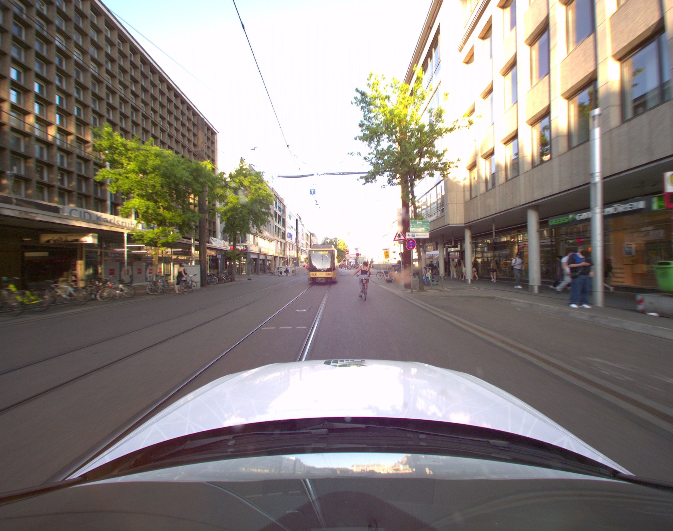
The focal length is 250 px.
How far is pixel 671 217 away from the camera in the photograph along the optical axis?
19.9 ft

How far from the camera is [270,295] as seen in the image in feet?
45.4

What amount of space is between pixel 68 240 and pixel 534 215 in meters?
23.9

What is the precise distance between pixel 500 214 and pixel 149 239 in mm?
18321

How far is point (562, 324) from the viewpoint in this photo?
19.9 feet

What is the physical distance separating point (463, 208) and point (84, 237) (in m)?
21.1

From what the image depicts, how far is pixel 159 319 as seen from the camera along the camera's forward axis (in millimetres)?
7760

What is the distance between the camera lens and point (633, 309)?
22.7ft

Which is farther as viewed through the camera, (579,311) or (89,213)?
(89,213)

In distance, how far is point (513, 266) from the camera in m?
13.2

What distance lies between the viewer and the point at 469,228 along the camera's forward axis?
16.6m

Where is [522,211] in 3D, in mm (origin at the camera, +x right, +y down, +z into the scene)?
(8821, -2530, 12245)

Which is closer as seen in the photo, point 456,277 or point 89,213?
point 89,213

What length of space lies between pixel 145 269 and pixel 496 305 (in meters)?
23.4

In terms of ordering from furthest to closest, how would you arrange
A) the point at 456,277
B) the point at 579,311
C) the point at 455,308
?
the point at 456,277 → the point at 455,308 → the point at 579,311

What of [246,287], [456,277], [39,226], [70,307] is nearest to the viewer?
[70,307]

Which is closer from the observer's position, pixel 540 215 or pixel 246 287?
pixel 540 215

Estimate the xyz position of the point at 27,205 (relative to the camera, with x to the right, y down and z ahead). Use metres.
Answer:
(-14.40, -2.64, 11.56)

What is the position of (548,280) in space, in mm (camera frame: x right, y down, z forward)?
(11572, 930, 14082)

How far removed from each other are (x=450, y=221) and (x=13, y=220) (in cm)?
2114

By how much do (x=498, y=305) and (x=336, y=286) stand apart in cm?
1152

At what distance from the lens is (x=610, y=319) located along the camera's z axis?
5899 mm

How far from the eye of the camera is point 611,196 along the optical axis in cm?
983
